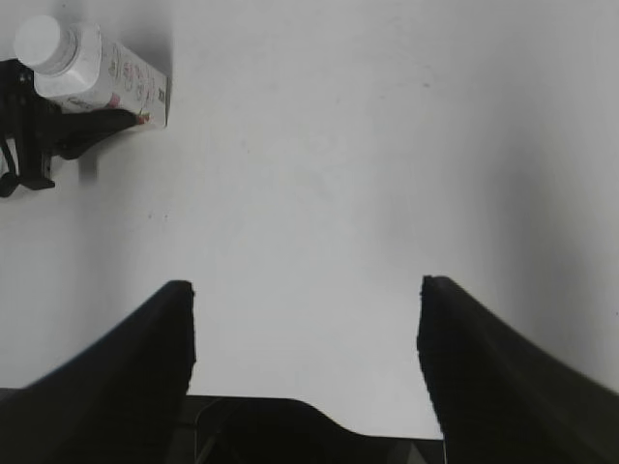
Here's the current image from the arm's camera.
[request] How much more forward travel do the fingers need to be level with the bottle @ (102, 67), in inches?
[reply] 10.3 in
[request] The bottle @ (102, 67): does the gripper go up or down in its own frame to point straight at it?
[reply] up
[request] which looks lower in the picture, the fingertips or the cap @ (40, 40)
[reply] the fingertips
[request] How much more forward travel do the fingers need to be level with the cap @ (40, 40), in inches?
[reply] 10.0 in
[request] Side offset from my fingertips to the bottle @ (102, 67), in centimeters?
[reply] left by 14.2 cm
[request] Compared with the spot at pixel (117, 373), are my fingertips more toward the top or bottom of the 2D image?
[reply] top
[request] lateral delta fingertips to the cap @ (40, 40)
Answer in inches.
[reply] left by 7.0 in
